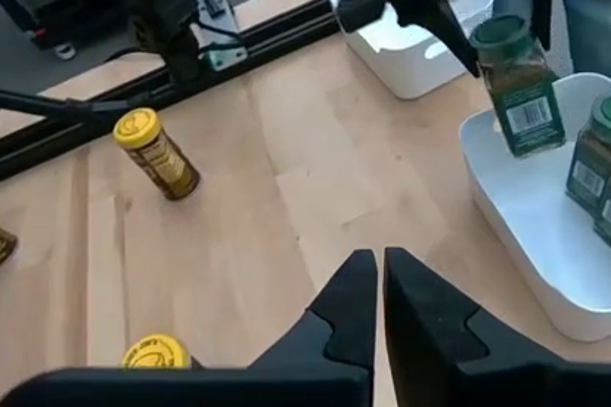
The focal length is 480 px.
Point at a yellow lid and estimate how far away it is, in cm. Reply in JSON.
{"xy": [137, 129], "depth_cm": 48.7}
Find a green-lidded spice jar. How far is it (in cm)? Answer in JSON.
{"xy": [511, 58], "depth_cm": 32.2}
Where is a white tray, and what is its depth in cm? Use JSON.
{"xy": [508, 190], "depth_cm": 45.3}
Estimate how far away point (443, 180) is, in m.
0.482
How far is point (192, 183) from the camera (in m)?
0.560
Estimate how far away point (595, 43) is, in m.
1.211
